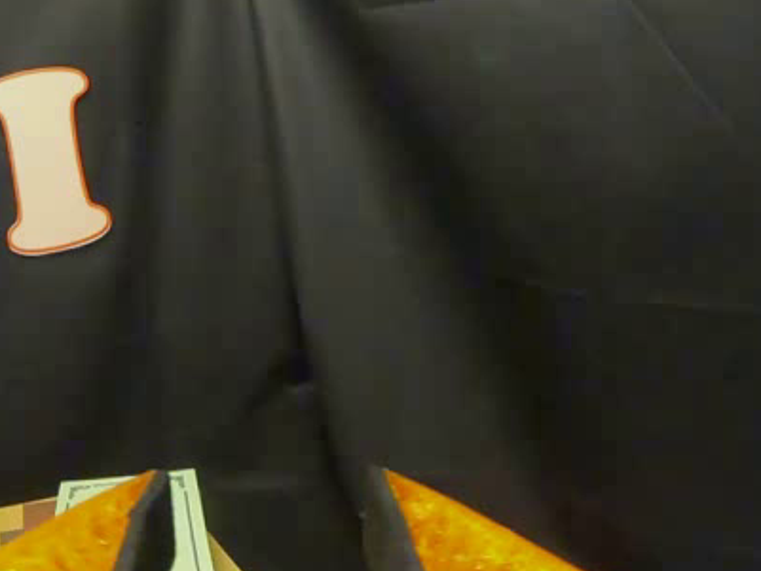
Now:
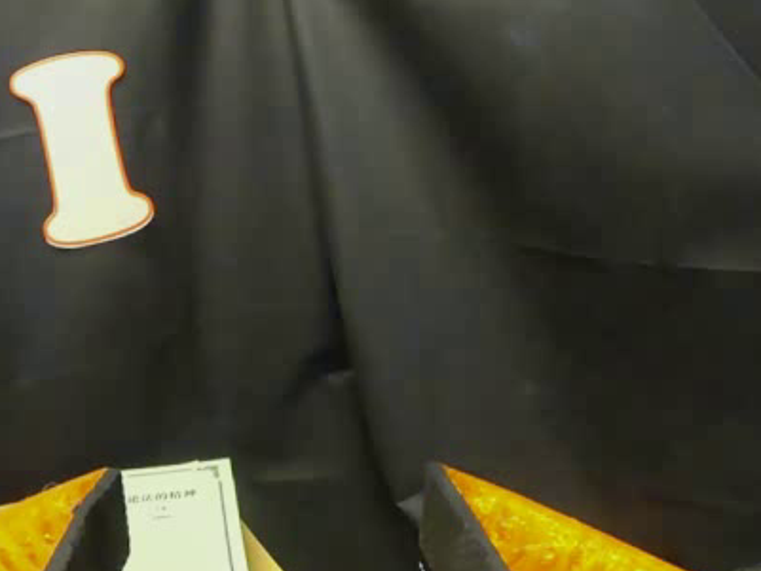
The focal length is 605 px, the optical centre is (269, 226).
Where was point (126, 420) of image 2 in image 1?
[86, 427]
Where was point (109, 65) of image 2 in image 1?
[74, 81]
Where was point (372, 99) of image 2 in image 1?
[333, 116]
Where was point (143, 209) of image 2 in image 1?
[102, 221]
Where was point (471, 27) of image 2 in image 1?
[431, 47]
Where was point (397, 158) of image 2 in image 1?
[356, 174]
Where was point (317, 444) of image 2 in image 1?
[279, 455]
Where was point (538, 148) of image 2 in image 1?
[493, 166]
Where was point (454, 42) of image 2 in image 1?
[414, 61]
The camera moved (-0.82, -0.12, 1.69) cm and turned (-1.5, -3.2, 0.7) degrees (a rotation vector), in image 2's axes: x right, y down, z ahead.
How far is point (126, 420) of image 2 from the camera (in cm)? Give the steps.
Match in image 1: (86, 427)
Lens distortion: too large to triangulate
Depth by eye ~ 91.0 cm
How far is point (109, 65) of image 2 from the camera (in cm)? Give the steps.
Match in image 1: (74, 81)
Lens distortion: too large to triangulate
Depth by eye ~ 88.1 cm
